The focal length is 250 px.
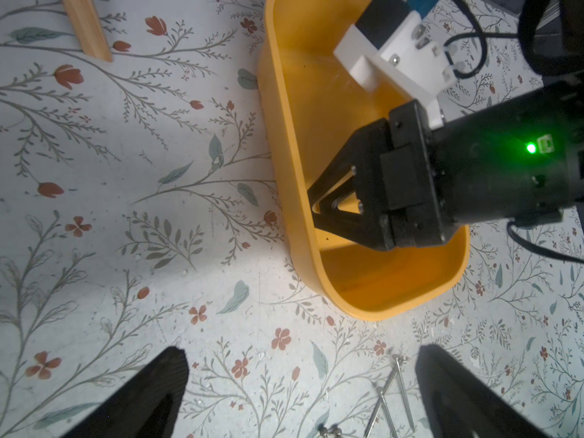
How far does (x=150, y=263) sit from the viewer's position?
173 millimetres

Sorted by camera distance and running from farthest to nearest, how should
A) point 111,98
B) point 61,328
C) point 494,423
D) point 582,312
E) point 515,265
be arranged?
1. point 582,312
2. point 515,265
3. point 111,98
4. point 61,328
5. point 494,423

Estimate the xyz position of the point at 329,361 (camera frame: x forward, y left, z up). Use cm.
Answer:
(21.4, -3.3, -11.7)

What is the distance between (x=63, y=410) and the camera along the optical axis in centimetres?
14.4

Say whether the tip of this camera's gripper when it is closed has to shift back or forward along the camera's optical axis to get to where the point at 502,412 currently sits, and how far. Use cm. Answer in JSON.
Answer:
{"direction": "back", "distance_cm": 3.4}

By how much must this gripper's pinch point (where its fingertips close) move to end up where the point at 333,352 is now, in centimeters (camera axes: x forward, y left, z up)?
(12.2, -3.4, -6.0)

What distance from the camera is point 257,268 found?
20.1cm

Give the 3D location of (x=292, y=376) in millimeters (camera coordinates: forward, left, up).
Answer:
(199, -1, -119)

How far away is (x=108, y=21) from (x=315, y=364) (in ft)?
0.977

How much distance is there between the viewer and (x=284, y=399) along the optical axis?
0.194 m

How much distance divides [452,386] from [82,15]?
0.827 ft

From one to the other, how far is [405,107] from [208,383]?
8.11 inches

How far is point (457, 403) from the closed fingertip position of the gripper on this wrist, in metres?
0.052

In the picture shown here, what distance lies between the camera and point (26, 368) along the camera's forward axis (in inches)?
5.56

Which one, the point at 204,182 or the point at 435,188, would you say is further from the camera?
the point at 204,182

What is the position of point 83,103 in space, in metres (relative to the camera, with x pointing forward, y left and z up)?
(0.171, 0.142, 0.074)

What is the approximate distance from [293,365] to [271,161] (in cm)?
16.2

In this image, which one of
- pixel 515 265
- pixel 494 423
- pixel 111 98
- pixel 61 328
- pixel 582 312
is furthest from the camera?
pixel 582 312

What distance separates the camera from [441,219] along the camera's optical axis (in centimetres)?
12.2

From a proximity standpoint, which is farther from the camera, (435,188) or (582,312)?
(582,312)

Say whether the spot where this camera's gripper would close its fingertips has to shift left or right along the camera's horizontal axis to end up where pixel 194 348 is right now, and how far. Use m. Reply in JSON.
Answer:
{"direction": "left", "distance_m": 0.072}

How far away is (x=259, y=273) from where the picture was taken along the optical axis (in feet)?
0.661

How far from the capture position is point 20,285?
0.146 meters

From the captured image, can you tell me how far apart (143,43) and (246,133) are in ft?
0.316

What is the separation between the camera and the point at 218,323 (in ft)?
0.602

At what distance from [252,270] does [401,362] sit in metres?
0.178

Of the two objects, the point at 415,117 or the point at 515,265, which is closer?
the point at 415,117
